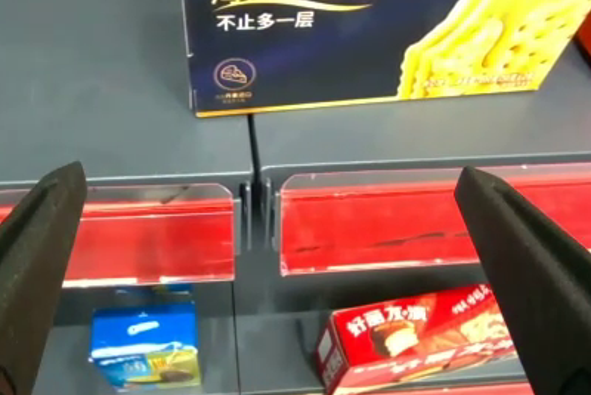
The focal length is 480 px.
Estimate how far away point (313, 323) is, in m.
0.568
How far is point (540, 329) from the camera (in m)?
0.091
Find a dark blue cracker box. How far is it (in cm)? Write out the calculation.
Location: (145, 351)
Edges: (90, 352), (196, 343)
Size in the image = sqrt((196 - 90)^2 + (352 - 343)^2) = 106 px
Actual size ≈ 9.4 cm
Depth = focal length * actual size / size in the image = 480 * 9.4 / 106 = 42.6 cm
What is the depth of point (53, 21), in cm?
24.8
